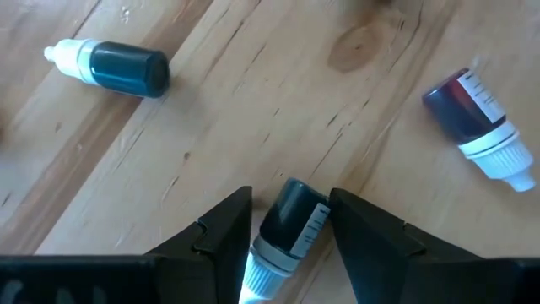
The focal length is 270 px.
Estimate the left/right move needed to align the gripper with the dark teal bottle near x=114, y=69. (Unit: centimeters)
6.6 centimeters left, more or less.
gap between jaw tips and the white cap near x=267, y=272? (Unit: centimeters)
About 3.1 centimeters from the white cap near x=267, y=272.
